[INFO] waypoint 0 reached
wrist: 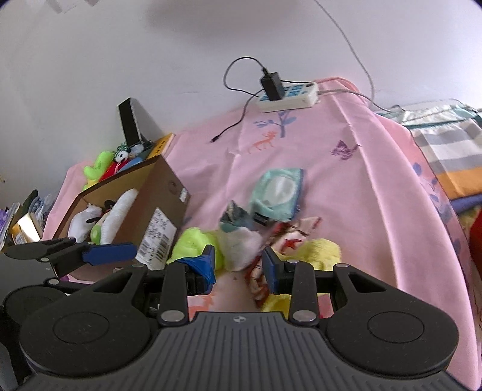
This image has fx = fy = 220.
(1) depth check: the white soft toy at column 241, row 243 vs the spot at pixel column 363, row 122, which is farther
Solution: The spot at pixel column 363, row 122.
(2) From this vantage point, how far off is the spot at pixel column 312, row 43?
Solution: 50.5 cm.
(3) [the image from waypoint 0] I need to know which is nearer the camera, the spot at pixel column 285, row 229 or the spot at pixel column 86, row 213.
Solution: The spot at pixel column 285, row 229.
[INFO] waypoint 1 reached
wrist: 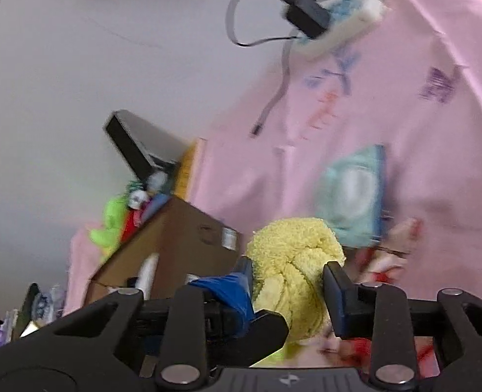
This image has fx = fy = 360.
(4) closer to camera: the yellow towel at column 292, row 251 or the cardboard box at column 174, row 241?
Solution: The yellow towel.
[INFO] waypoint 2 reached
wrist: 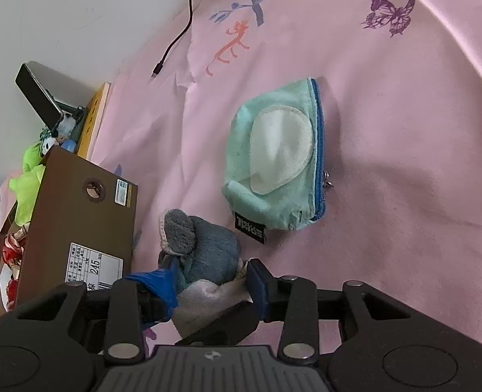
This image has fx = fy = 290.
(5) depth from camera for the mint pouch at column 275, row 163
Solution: 18.3 cm.
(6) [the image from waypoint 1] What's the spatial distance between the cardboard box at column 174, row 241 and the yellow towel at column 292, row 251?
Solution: 27.6 cm.
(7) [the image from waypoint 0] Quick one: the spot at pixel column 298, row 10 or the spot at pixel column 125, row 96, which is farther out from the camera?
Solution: The spot at pixel column 125, row 96.
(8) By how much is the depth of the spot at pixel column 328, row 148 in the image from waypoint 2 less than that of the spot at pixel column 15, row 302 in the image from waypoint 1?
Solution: 153.5 cm.
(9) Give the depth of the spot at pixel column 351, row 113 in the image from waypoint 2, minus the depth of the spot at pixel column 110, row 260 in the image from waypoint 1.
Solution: -40.7 cm.
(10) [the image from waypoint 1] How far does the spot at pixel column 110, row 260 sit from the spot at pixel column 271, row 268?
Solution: 50.0 cm.
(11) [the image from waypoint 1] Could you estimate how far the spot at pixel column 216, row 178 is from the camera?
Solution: 65.0 cm.
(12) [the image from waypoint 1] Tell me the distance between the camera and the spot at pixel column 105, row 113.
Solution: 79.5 cm.
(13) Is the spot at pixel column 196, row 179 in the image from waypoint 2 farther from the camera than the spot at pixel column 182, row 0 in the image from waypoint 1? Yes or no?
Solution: No.
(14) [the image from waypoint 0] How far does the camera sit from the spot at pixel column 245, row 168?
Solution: 43.4 cm.
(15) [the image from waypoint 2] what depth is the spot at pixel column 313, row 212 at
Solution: 15.2 cm.
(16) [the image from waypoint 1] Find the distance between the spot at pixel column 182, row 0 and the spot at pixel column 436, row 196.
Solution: 56.1 cm.
